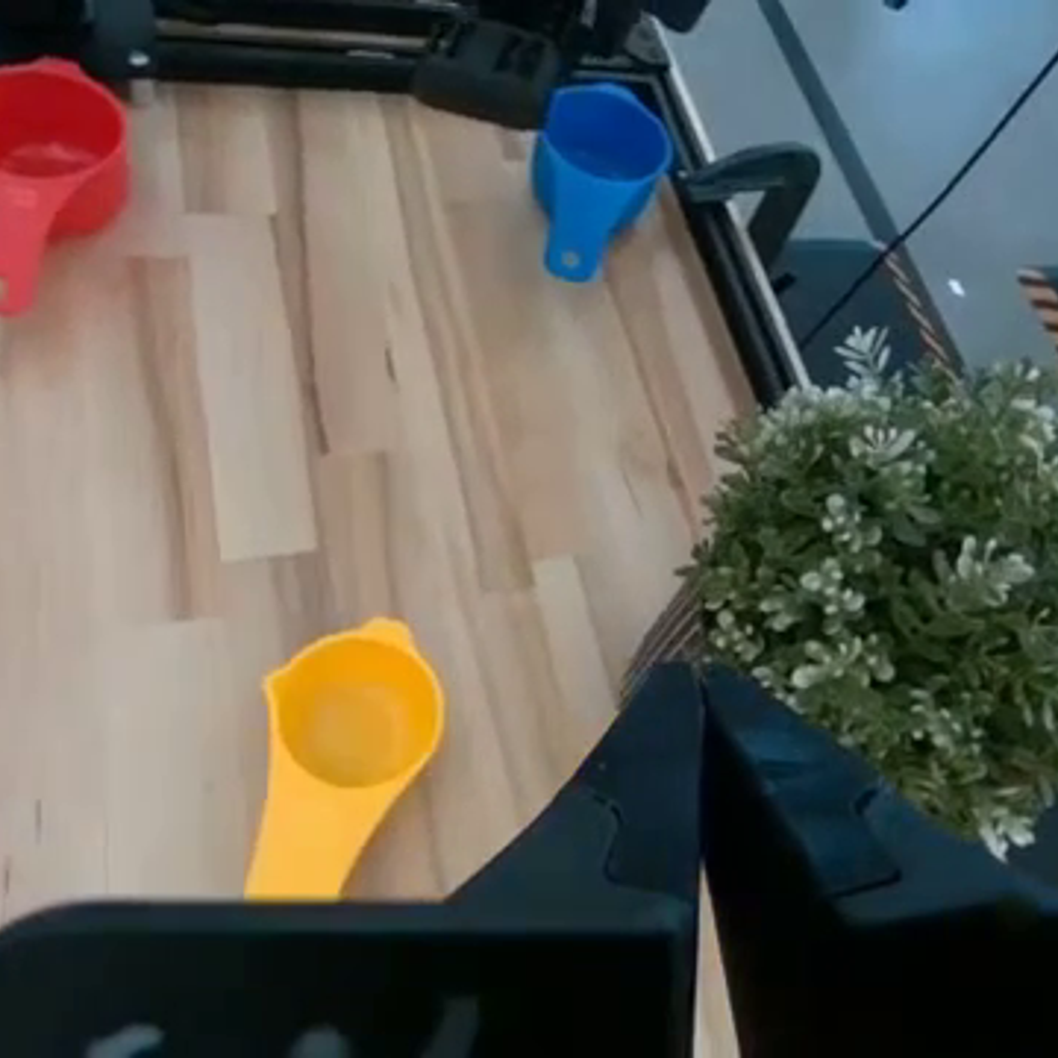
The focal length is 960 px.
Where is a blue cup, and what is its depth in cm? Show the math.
Position in the image: (603, 145)
Edge pixels: (534, 154), (642, 208)
Span in the image = sqrt((642 - 534)**2 + (208 - 154)**2) = 121 px
True span ~ 6.8 cm
Depth = focal length * true span / span in the image = 960 * 6.8 / 121 = 54.0 cm
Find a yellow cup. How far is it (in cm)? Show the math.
Position in the image: (357, 695)
Edge pixels: (270, 754), (422, 769)
Span in the image = sqrt((422 - 270)**2 + (769 - 754)**2) = 153 px
True span ~ 5.7 cm
Depth = focal length * true span / span in the image = 960 * 5.7 / 153 = 35.8 cm
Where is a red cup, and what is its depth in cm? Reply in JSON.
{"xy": [27, 116], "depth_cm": 47.0}
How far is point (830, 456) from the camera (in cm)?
28.6
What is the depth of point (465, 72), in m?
0.387
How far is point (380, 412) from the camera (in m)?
0.478
